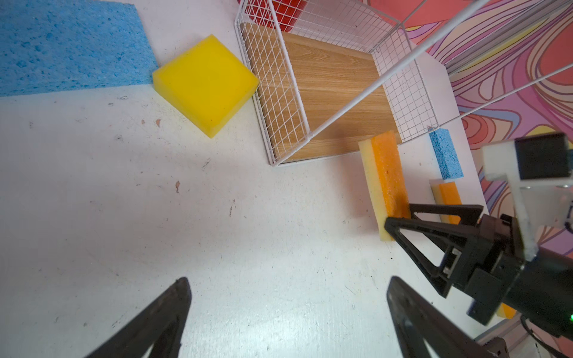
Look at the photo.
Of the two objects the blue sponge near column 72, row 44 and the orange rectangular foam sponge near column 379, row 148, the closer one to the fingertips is the orange rectangular foam sponge.
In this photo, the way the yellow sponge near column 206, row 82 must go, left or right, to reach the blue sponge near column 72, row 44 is left.
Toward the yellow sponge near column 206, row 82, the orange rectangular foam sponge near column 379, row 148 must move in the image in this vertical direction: up.
